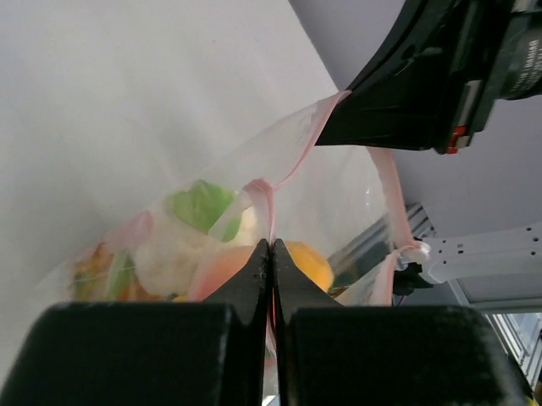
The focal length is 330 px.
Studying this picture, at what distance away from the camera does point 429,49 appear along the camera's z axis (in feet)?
0.611

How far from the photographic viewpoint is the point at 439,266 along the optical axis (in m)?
0.515

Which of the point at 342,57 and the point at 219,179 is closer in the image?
the point at 219,179

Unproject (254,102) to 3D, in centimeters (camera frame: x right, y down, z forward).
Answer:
(-3.8, -20.2, 64.7)

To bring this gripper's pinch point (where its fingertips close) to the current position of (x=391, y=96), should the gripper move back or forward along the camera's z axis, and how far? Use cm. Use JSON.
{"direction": "forward", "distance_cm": 5.9}

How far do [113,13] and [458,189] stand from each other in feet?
2.589

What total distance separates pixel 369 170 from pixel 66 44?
0.629 metres

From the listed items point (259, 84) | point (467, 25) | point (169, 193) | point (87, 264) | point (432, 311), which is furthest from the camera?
point (259, 84)

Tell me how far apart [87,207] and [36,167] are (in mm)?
77

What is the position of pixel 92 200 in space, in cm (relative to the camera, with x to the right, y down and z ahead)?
(-23.9, -0.8, 43.4)

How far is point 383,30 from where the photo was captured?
0.764 metres

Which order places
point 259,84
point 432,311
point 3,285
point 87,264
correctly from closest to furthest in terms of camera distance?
point 432,311, point 3,285, point 87,264, point 259,84

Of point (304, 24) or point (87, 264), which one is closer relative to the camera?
point (87, 264)

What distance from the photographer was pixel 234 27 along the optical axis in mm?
685

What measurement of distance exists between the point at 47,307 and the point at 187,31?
1.676 ft

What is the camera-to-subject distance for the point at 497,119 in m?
0.667

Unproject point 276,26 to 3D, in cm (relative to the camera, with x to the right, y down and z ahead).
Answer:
(0.6, -41.7, 76.4)

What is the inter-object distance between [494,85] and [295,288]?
0.175 m

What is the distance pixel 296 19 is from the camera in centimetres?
82.0

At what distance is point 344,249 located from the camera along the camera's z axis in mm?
656

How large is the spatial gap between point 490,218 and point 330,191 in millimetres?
388

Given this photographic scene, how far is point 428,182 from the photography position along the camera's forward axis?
2.693 ft

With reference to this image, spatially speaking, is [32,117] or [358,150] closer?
[32,117]

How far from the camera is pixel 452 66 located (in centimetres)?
18.7

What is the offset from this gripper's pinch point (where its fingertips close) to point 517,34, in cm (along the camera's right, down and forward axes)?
(12.4, -10.4, 1.5)

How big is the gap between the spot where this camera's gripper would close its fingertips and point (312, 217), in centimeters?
49.0

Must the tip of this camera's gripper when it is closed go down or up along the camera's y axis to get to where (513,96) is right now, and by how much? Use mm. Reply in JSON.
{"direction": "up", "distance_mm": 86}
